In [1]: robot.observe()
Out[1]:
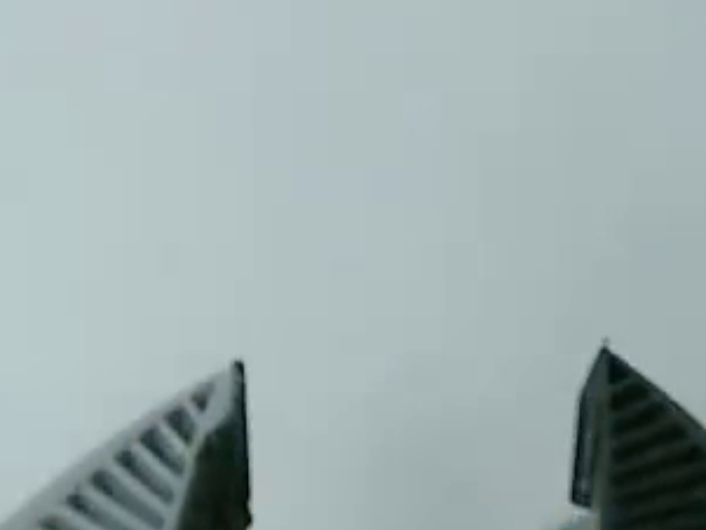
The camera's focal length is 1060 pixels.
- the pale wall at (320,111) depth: 0.551m
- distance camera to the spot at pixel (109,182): 0.527m
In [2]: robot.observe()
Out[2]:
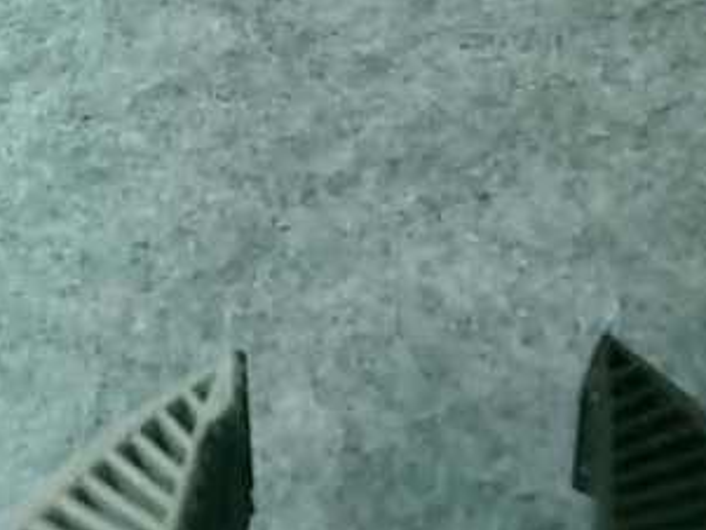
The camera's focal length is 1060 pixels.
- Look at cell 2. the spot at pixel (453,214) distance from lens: 0.170m
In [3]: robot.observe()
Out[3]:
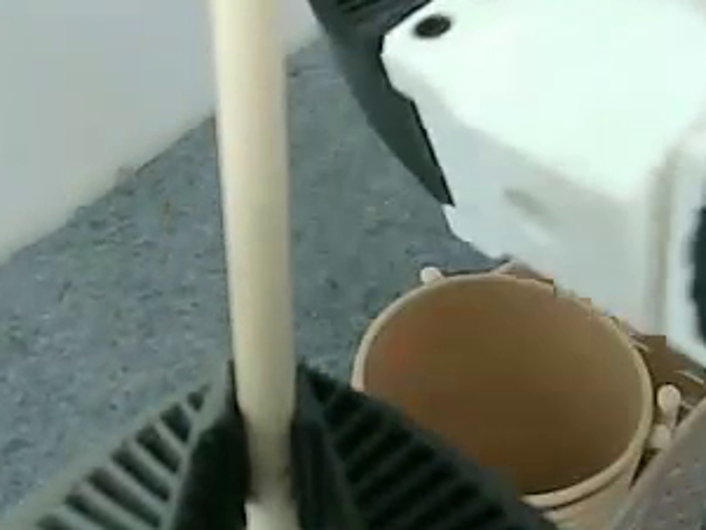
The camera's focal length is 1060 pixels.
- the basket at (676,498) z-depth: 0.321m
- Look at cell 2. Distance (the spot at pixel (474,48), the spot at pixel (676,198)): 0.043m
